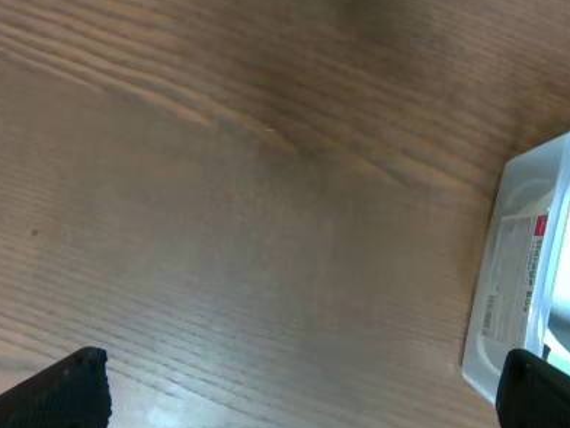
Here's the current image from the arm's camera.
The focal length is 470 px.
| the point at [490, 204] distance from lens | 33.5 centimeters |
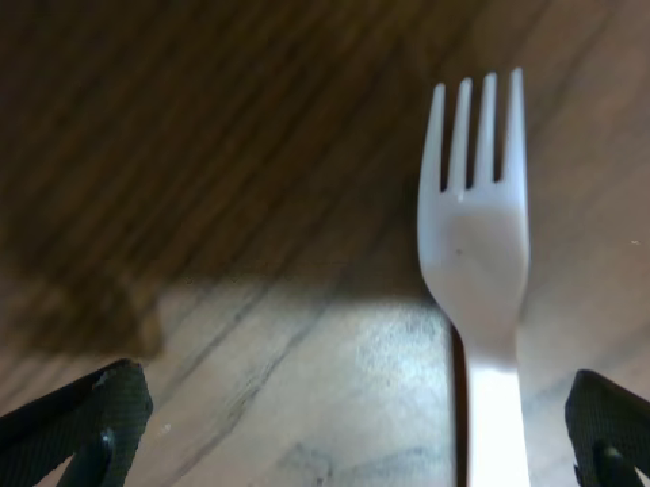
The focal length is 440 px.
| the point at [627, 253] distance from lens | 10.4 centimeters |
